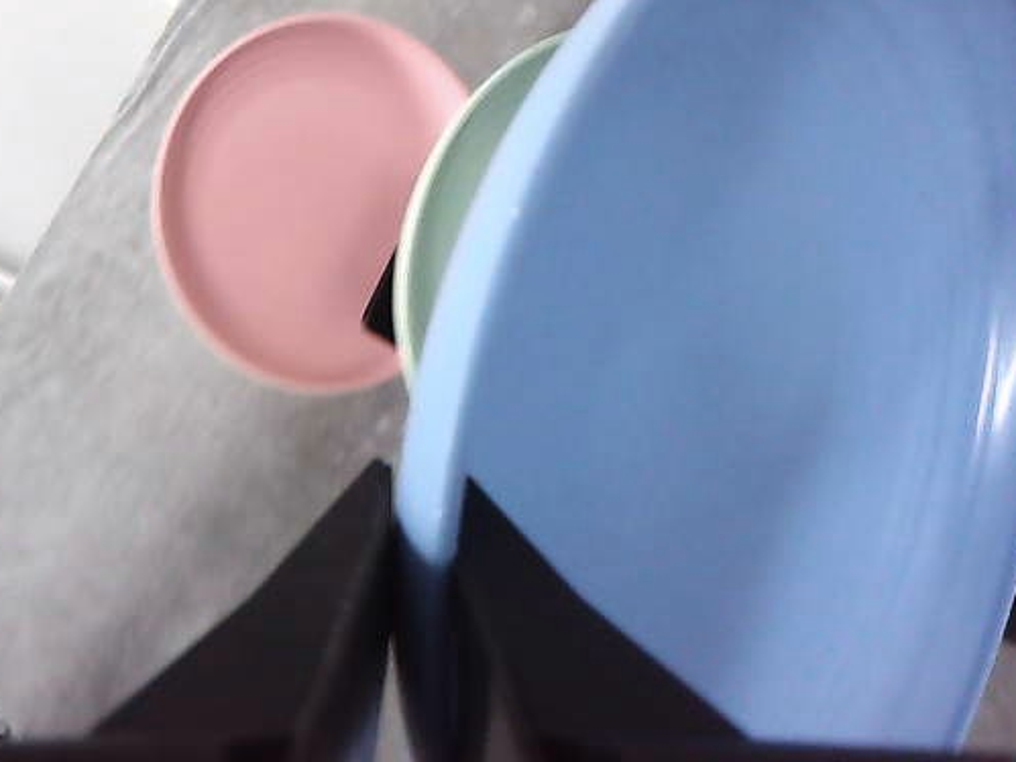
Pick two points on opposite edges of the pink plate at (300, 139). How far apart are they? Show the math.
Real size ≈ 18.7 cm
Edge pixels: (251, 371), (339, 15)
Size in pixels = sqrt((339 - 251)^2 + (371 - 15)^2) = 367 px
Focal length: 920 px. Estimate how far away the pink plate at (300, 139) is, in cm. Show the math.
Depth = focal length * real size / size in pixels = 920 * 18.7 / 367 = 46.9 cm
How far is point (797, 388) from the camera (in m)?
0.171
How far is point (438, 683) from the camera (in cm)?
9.8
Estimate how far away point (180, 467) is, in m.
0.627
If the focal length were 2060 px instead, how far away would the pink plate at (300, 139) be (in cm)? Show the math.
Depth = focal length * real size / size in pixels = 2060 * 18.7 / 367 = 105.0 cm
